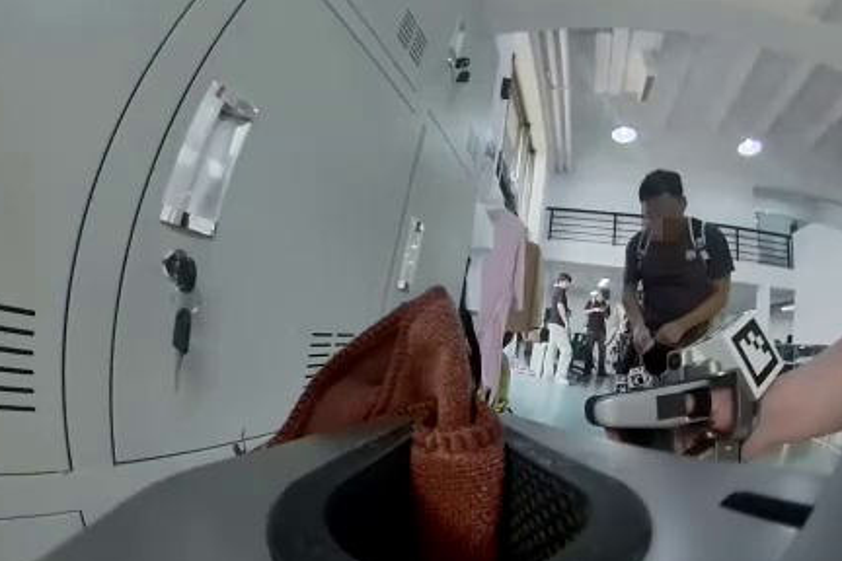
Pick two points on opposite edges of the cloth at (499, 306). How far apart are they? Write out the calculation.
True span ≈ 89.8 cm
Edges: (490, 392), (510, 214)
Apparent span = √((510 − 490)² + (392 − 214)²) = 179 px
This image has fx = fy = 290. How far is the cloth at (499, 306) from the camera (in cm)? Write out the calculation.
Distance = focal length × true span / apparent span = 290 × 89.8 / 179 = 145.5 cm
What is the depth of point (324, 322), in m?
0.294
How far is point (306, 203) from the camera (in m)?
0.255
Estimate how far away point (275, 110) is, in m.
0.206
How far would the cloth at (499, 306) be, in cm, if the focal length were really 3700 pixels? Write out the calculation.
Distance = focal length × true span / apparent span = 3700 × 89.8 / 179 = 1856.2 cm
